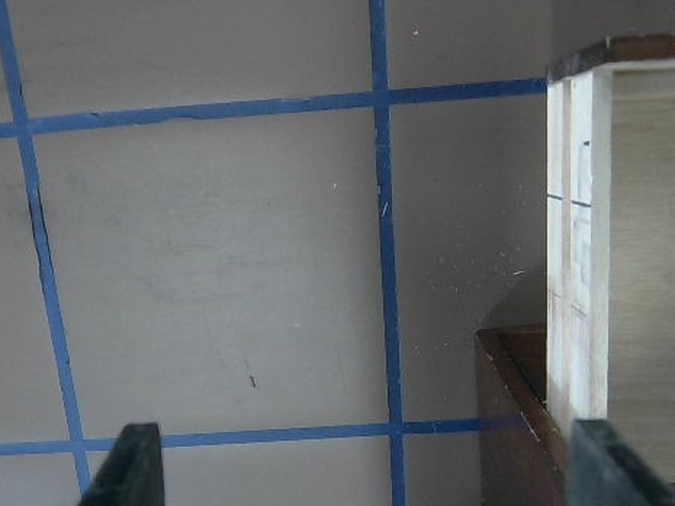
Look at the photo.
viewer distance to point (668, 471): 359 millimetres
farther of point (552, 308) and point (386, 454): point (386, 454)
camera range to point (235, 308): 475 millimetres
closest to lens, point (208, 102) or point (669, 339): point (669, 339)
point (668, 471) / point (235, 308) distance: 282 millimetres
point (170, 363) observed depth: 485 millimetres
